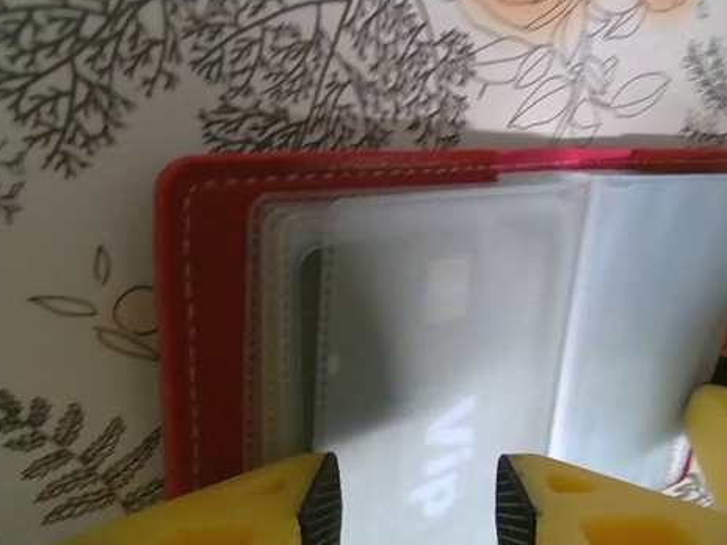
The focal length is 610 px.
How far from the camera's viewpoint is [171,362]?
8.3 cm

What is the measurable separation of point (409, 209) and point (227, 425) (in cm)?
4.1

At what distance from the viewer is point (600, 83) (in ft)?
0.401

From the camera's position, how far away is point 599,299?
12.6cm

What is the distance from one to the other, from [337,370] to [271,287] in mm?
18

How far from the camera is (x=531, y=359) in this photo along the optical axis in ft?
0.388

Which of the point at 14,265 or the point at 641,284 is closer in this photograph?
the point at 14,265

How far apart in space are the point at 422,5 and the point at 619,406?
0.104 metres

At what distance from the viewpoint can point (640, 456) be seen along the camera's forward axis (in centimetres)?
15.7

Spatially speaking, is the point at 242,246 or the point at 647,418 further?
the point at 647,418

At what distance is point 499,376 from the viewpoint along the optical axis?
0.375 ft

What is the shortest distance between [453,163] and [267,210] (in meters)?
0.034

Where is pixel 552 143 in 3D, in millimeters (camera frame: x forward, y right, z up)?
(120, 38, 26)

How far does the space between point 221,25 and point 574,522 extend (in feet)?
0.248

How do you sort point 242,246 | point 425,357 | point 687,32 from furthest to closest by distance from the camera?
point 687,32 → point 425,357 → point 242,246

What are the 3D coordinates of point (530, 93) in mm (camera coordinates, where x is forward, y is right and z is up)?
(113, 32, 34)

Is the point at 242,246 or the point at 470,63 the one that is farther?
the point at 470,63

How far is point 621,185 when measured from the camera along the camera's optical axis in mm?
120

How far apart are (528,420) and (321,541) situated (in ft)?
0.190

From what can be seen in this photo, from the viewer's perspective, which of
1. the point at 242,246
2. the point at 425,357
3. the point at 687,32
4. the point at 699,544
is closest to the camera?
the point at 699,544

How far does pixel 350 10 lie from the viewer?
9.0cm

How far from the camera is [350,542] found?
10.7cm

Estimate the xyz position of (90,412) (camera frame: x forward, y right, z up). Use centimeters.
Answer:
(8.7, -3.8, -1.9)
